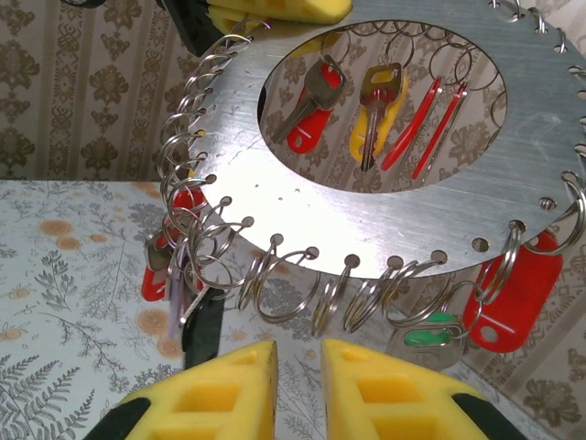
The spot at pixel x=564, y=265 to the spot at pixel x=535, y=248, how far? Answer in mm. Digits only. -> 494
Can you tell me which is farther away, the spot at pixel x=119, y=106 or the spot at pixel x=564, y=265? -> spot at pixel x=119, y=106
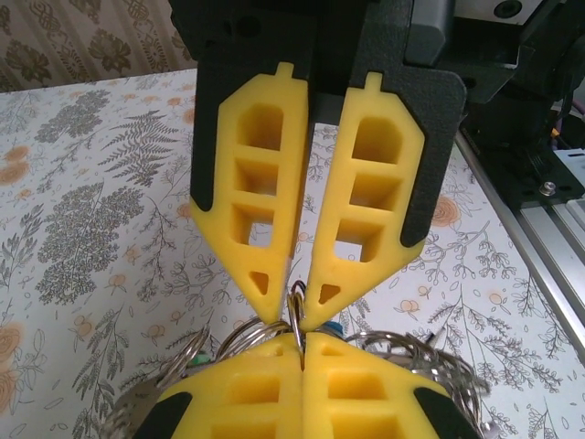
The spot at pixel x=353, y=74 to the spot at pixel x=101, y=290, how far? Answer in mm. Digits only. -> 313
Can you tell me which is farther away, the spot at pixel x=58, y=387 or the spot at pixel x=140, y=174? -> spot at pixel x=140, y=174
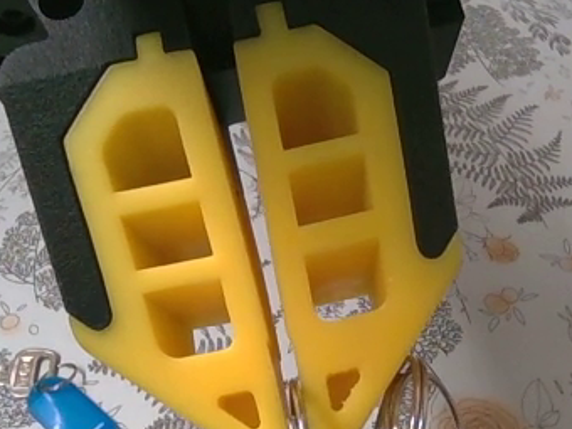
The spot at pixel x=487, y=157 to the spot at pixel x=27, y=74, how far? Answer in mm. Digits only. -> 363
